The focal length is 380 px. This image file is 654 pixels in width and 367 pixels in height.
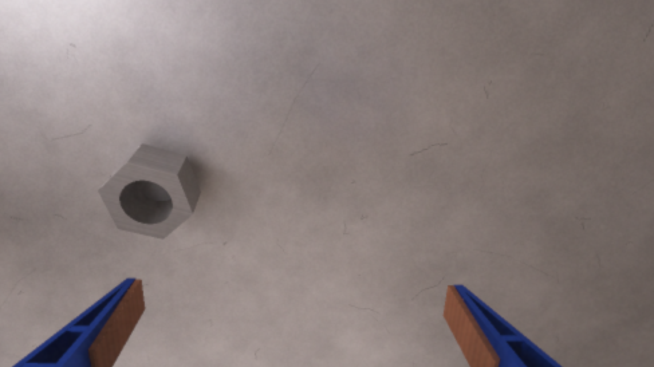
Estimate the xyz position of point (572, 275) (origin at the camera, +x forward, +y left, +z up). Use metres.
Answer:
(0.212, -0.124, -0.046)

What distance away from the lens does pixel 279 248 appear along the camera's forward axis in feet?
0.606

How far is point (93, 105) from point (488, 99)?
15.5cm

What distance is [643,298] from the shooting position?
22.5 centimetres

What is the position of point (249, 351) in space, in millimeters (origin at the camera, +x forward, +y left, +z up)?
(220, 45, -95)

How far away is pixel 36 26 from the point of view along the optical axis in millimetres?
124

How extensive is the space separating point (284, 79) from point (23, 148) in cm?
11.1

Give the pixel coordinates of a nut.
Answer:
(146, 209)

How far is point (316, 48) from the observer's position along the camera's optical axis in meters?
0.139

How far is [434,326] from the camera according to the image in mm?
223

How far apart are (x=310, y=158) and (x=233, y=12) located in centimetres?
6.4

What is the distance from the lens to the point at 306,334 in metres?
0.217

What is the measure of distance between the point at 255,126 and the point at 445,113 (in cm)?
7.7

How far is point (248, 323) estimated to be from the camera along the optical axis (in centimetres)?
20.9

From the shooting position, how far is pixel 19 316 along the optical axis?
0.627 feet
